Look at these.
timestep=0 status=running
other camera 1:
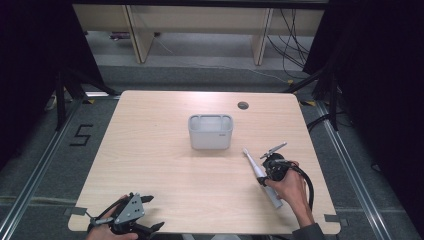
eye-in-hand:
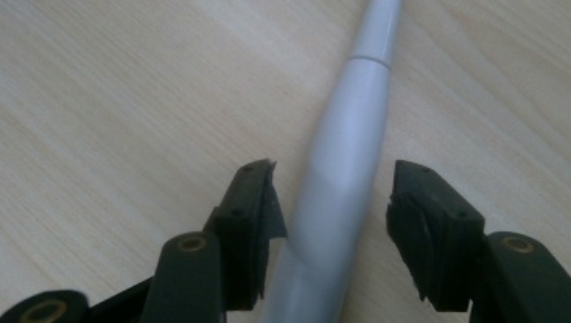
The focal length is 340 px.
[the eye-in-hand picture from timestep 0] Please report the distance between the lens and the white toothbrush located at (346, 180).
~0.094 metres
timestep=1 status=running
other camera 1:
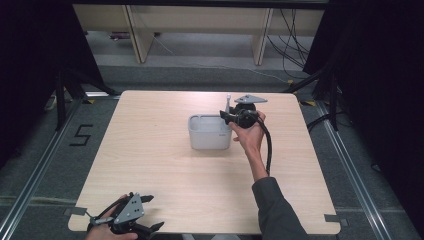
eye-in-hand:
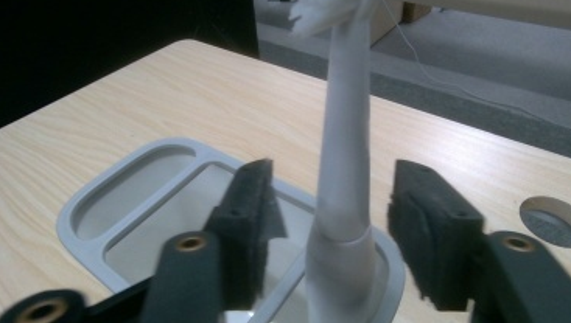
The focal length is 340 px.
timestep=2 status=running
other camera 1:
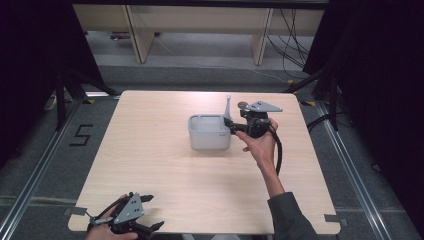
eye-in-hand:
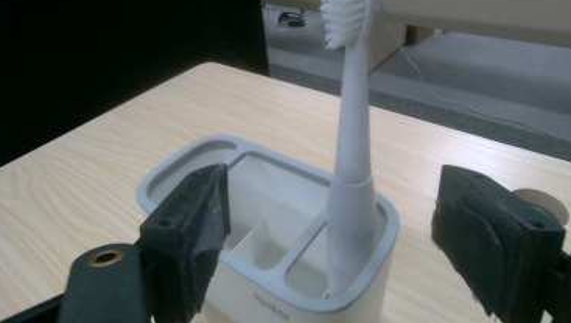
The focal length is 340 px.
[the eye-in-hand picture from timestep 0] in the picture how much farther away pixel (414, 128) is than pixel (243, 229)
~0.065 metres
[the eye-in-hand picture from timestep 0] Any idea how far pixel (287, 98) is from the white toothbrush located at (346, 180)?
~0.057 metres
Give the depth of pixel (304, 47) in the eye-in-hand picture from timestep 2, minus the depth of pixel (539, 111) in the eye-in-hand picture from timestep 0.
2.033 metres
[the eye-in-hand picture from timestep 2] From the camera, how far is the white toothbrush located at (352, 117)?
~0.122 metres
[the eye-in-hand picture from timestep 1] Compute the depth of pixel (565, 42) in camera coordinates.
~1.777 metres
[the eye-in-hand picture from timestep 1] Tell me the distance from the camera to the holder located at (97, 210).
~0.168 metres
